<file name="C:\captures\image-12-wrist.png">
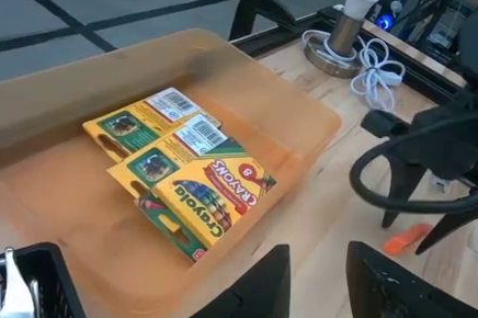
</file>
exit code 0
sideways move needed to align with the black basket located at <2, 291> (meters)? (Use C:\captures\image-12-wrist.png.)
0.145 to the left
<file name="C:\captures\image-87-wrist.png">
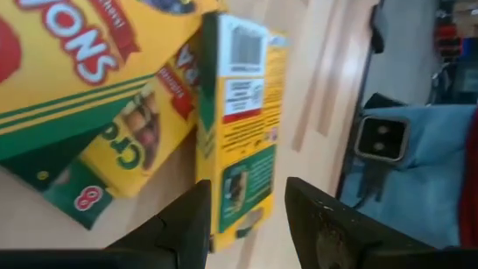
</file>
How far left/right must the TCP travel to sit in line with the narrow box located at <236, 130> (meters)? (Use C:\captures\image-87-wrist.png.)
0.005 to the left
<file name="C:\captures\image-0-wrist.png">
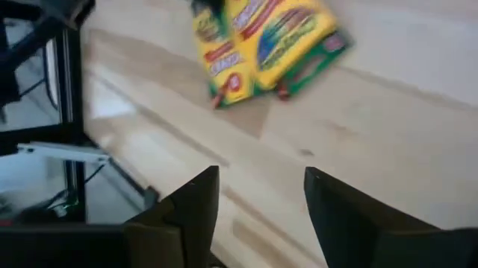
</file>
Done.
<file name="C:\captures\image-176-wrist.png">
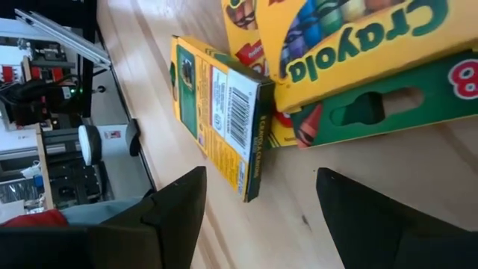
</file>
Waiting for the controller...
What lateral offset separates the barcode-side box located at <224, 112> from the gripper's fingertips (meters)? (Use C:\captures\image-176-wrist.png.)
0.019 to the left
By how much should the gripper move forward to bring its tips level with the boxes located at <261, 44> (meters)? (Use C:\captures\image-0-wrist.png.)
0.121
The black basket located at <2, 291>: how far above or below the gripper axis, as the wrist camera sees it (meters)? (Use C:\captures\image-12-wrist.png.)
0.043 down
